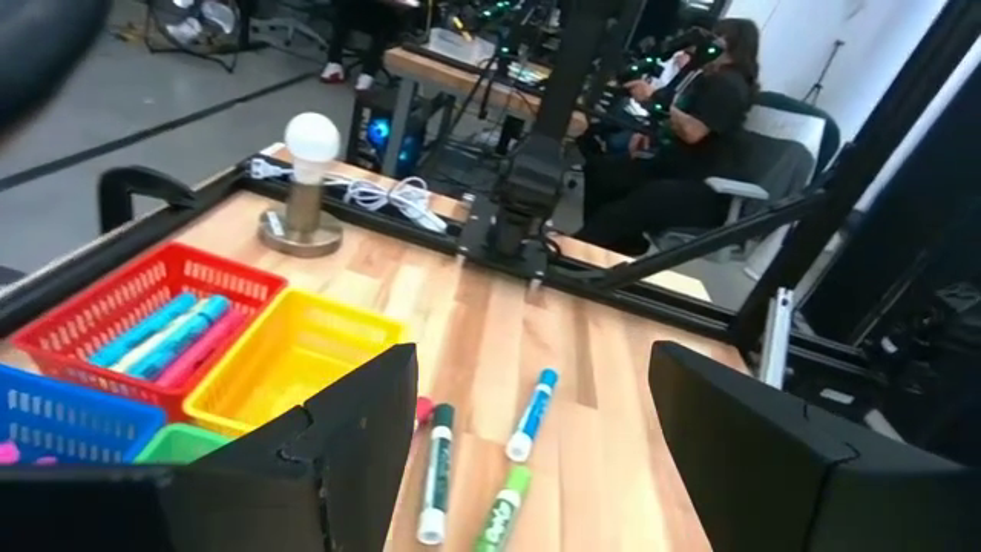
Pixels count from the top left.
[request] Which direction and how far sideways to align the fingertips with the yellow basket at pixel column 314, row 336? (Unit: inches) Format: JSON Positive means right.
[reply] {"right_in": -6.9}
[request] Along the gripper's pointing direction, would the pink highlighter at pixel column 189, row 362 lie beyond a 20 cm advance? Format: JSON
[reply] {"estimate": true}
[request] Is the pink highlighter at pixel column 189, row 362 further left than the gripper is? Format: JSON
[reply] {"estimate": true}
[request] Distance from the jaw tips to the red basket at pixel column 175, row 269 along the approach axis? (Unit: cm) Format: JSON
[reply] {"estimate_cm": 32.5}
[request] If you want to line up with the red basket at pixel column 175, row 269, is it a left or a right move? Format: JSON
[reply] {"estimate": "left"}
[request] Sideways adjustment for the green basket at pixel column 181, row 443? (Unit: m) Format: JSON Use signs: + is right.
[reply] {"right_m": -0.201}
